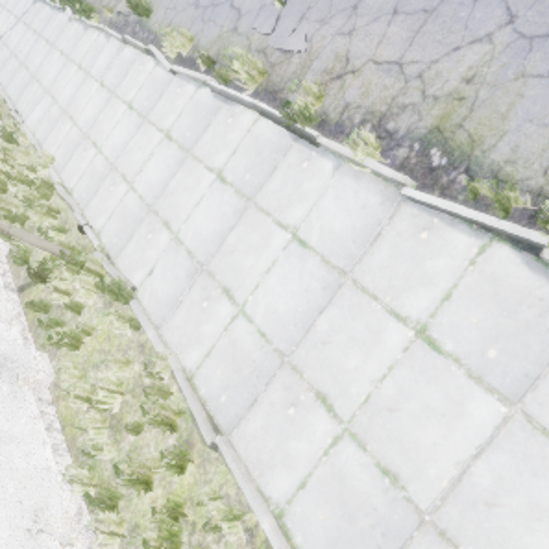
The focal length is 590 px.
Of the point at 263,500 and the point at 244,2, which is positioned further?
the point at 244,2

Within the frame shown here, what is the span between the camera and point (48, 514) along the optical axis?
644 centimetres

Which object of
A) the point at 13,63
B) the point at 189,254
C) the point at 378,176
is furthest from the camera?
the point at 13,63

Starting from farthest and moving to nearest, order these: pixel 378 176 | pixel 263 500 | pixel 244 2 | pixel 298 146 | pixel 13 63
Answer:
pixel 13 63
pixel 244 2
pixel 298 146
pixel 378 176
pixel 263 500

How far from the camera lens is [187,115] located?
30.1ft

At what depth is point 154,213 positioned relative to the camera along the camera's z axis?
864 centimetres

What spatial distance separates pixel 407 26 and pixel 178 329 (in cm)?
435

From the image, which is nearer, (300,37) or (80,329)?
(300,37)

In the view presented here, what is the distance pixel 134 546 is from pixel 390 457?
3147 millimetres

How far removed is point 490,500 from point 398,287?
1.87 meters

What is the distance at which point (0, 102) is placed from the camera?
17542 millimetres

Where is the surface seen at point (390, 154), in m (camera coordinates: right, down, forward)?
(1.16, -1.21, 5.93)

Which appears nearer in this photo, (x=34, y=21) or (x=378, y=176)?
(x=378, y=176)

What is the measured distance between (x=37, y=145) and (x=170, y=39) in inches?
189

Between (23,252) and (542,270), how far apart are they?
9322 mm

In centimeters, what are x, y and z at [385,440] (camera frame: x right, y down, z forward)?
(87, 130, 472)

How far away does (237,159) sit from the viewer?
305 inches

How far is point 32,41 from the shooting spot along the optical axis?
1797cm

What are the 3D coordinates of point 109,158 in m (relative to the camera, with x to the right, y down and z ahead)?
(-2.97, -2.10, 10.51)

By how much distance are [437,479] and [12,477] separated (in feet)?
15.5

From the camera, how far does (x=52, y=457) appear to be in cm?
734

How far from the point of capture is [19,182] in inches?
503

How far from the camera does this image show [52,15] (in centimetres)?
1755
